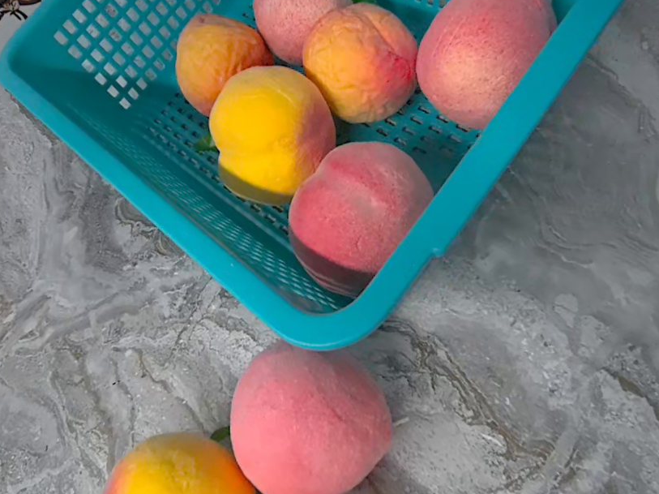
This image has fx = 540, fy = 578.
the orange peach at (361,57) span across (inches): 2.4
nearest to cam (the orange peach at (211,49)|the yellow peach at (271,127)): yellow peach
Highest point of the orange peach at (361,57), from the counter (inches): 2.9
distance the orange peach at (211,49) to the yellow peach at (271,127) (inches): 3.6
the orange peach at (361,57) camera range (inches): 12.6
